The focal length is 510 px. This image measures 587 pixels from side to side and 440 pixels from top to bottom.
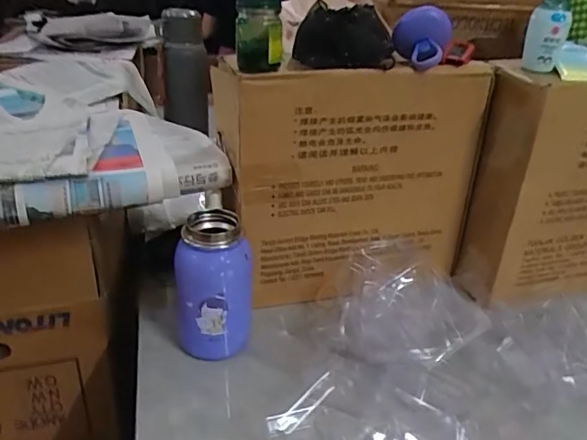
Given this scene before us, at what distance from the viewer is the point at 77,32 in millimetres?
1233

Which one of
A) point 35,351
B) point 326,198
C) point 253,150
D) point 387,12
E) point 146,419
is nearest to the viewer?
point 146,419

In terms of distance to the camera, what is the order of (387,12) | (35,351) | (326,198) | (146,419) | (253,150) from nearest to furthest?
1. (146,419)
2. (253,150)
3. (326,198)
4. (35,351)
5. (387,12)

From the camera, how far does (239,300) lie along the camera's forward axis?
0.511m

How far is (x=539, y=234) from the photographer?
594 millimetres

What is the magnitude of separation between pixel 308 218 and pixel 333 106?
0.129 meters

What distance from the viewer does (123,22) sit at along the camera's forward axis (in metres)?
1.306

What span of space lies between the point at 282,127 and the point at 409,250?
0.791 ft

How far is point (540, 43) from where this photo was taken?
53.5 cm

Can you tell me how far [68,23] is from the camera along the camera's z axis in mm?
1287

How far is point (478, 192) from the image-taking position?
61.2cm

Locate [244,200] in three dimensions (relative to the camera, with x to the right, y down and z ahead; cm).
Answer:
(-5.2, -2.1, 54.1)

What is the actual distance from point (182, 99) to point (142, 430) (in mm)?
800

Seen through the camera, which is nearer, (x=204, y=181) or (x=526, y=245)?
(x=204, y=181)

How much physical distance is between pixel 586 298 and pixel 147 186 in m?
0.572

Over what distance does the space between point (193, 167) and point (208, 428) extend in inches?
9.95

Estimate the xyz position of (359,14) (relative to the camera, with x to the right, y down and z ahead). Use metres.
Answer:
(0.066, -0.207, 0.517)

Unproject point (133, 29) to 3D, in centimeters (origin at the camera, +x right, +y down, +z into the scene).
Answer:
(-41.4, -49.3, 132.6)

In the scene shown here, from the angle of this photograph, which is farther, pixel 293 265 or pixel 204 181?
pixel 293 265

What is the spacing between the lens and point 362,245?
0.608 m

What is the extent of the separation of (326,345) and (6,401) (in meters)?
0.429

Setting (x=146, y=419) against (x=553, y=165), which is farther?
(x=553, y=165)

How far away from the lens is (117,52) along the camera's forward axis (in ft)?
3.851
